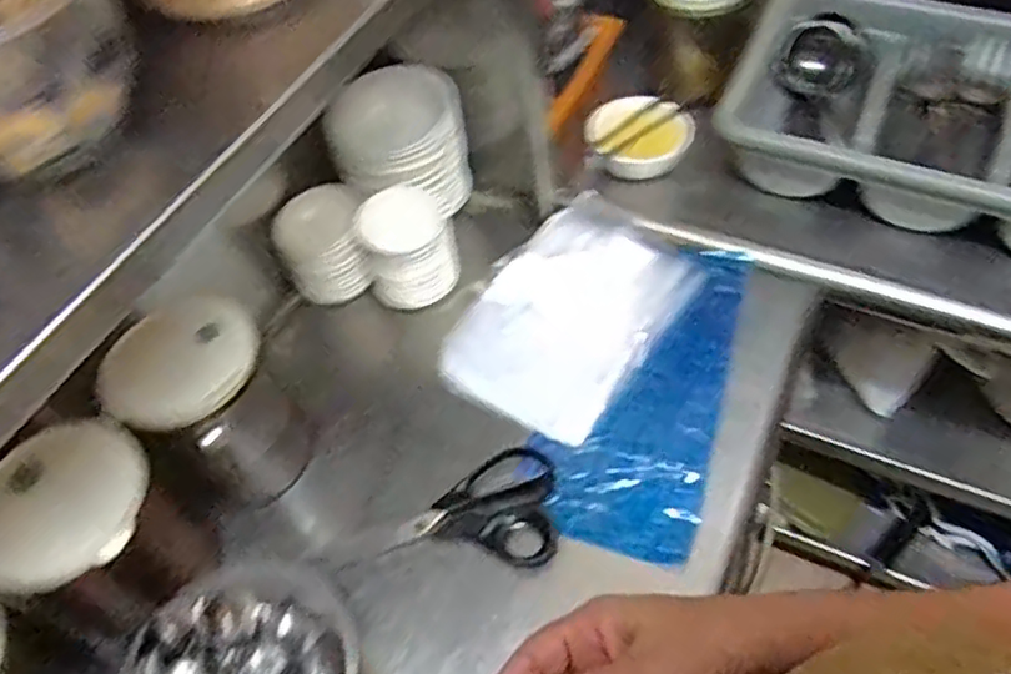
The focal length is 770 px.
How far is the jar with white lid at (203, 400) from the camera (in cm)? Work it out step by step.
Opposite edges: (119, 336), (307, 466)
Physical size ≈ 16.7 cm
Apparent size = √((307 − 119)² + (466 − 336)²) = 229 px
Distance from the camera = focal length × physical size / apparent size = 770 × 16.7 / 229 = 56.2 cm
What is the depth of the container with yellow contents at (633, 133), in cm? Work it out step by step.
Opposite edges: (583, 135), (695, 135)
Physical size ≈ 11.5 cm
Apparent size = 695 − 583 = 112 px
Distance from the camera = focal length × physical size / apparent size = 770 × 11.5 / 112 = 79.1 cm
